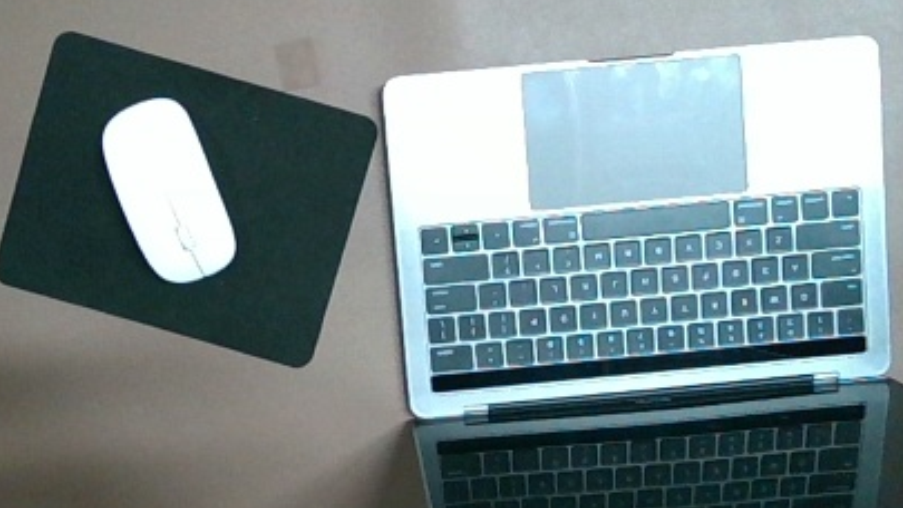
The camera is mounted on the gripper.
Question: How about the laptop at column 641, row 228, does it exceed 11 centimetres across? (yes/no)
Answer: yes

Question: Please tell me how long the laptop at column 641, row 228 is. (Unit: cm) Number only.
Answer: 30.2

